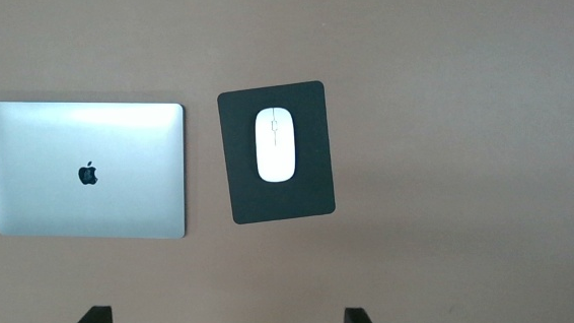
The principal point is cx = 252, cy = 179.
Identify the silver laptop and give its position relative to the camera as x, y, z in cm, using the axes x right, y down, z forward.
[-26.8, -1.6, 61.3]

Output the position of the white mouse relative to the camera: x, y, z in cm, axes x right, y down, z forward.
[3.4, -7.4, 58.9]

